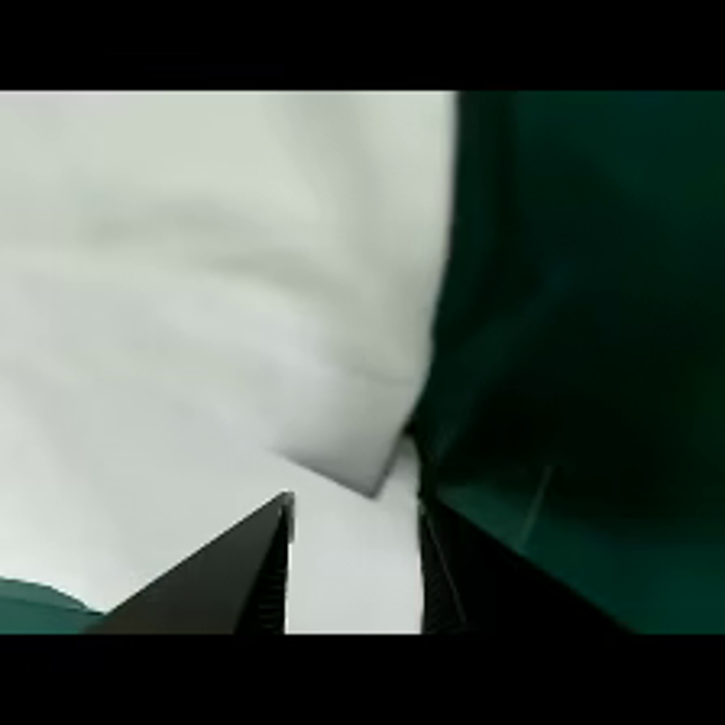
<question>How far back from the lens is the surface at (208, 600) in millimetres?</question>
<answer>~113 mm.</answer>
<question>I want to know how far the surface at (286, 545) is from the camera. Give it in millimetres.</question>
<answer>~150 mm.</answer>
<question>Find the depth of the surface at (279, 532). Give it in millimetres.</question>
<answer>~145 mm.</answer>
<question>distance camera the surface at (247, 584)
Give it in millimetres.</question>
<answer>~121 mm.</answer>
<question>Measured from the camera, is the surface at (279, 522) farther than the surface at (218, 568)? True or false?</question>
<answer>True.</answer>
